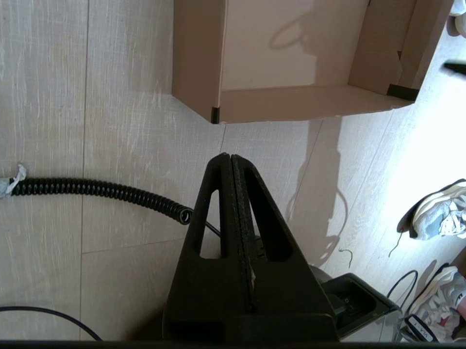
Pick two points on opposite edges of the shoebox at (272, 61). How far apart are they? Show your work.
Real size: about 33.4 cm
Edges: (173, 61), (429, 61)
Size in the image = 429 - 173 = 256 px
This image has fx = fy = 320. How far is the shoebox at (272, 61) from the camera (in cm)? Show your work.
Depth = focal length * real size / size in the image = 320 * 33.4 / 256 = 41.8 cm
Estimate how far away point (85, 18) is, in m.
0.324
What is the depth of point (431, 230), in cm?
82.8
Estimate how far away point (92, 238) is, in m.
0.446
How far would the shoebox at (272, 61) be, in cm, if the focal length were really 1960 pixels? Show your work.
Depth = focal length * real size / size in the image = 1960 * 33.4 / 256 = 255.7 cm
